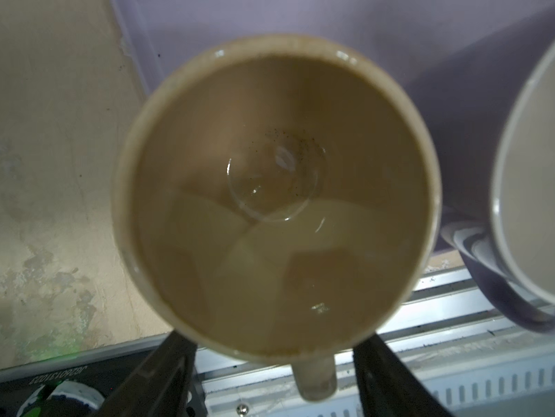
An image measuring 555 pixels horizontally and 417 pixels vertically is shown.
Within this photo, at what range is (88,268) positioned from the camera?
0.529 ft

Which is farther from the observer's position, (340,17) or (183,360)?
(340,17)

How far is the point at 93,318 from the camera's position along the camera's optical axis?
0.564 ft

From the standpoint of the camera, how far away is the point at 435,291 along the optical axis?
178mm

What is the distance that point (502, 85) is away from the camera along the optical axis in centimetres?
6.4

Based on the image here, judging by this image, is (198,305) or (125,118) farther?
(125,118)

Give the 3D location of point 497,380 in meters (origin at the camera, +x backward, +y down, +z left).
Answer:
(-0.201, 0.133, -0.183)

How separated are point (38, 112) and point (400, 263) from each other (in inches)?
7.91

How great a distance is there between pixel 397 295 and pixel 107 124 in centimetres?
16.8

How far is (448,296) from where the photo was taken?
0.179 meters

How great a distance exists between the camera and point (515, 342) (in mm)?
191

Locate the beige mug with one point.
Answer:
[279,202]

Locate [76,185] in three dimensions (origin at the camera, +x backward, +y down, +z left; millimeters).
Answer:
(-145, -14, 128)

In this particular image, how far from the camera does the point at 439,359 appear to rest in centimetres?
19.3

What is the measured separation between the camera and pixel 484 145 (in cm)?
6.5

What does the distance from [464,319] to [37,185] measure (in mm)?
314

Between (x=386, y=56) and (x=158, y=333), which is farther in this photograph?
(x=158, y=333)

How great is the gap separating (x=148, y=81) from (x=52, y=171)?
0.085 m
